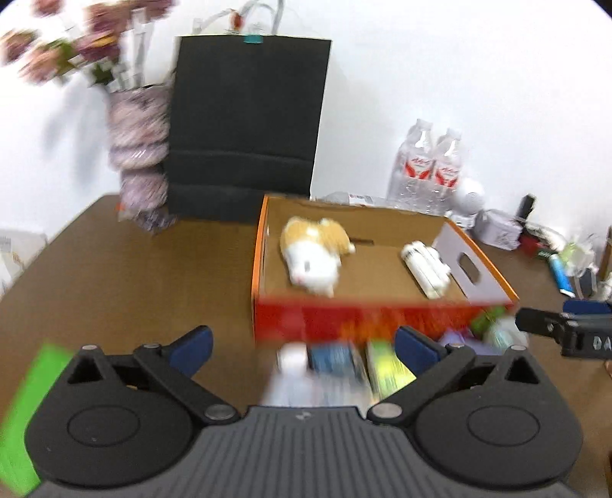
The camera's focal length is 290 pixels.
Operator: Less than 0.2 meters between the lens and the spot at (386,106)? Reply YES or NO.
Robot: NO
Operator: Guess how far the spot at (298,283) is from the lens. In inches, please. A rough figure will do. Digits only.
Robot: 13
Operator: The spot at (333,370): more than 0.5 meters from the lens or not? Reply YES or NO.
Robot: NO
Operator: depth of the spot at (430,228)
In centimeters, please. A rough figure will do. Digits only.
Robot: 48
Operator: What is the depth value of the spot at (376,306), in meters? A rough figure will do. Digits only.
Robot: 0.26
